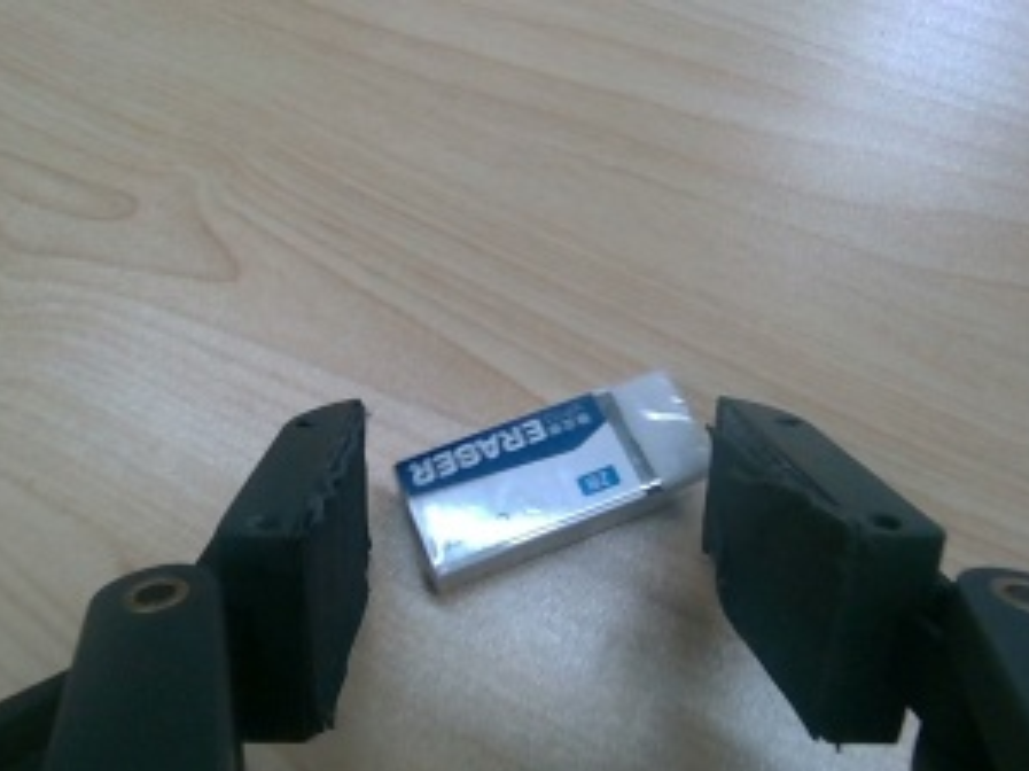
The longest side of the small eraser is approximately 3.9 cm.
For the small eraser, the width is 1.8 cm.
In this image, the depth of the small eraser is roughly 10.5 cm.
